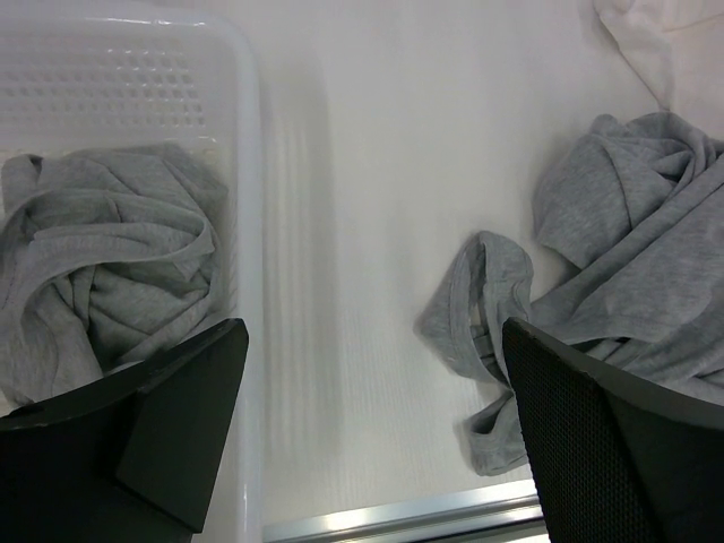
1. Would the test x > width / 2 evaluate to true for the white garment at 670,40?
yes
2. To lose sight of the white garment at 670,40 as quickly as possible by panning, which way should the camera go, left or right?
left
